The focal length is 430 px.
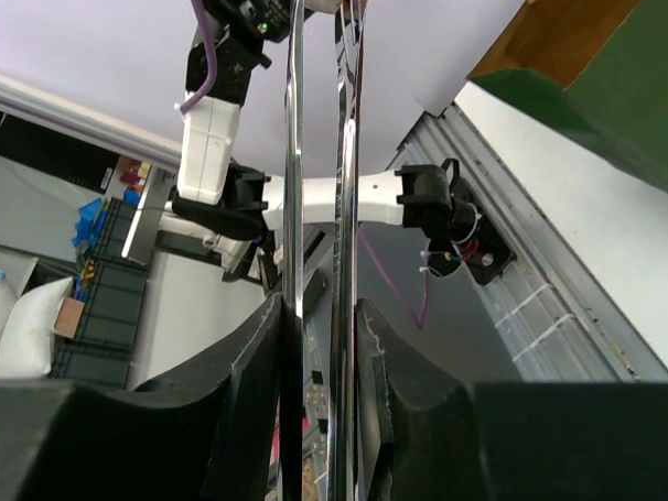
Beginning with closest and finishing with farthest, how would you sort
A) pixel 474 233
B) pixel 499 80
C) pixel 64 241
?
pixel 499 80 → pixel 474 233 → pixel 64 241

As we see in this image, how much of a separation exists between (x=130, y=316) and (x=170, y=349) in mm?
306

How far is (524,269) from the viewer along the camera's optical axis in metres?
0.569

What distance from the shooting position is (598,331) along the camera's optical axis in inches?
18.24

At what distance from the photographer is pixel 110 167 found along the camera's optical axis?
3.015 ft

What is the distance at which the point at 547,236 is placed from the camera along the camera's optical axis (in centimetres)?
55.3

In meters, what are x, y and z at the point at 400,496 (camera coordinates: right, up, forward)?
(0.009, -0.035, 0.060)

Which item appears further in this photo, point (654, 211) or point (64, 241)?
point (64, 241)

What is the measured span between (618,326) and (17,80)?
3.035 feet

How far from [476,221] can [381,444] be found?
2.028 ft

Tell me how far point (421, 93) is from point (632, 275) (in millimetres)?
524

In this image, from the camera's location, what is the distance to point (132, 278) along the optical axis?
2781mm

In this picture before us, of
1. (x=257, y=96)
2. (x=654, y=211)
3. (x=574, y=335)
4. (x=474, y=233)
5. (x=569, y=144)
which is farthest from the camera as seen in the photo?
(x=257, y=96)

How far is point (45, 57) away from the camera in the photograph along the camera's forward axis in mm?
683

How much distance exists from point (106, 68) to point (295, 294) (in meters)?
0.750

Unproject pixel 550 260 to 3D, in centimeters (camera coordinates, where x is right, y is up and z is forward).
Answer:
(27.4, -1.3, 53.8)

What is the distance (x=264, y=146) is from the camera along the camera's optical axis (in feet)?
2.849

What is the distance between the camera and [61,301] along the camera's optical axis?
2.376 m

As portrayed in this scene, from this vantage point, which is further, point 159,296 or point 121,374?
point 159,296

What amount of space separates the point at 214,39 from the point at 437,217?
0.354 m

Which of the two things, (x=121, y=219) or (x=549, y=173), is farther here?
(x=121, y=219)

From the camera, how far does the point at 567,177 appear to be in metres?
0.549

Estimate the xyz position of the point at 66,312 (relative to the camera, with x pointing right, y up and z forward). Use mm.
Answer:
(-1452, -335, 2343)
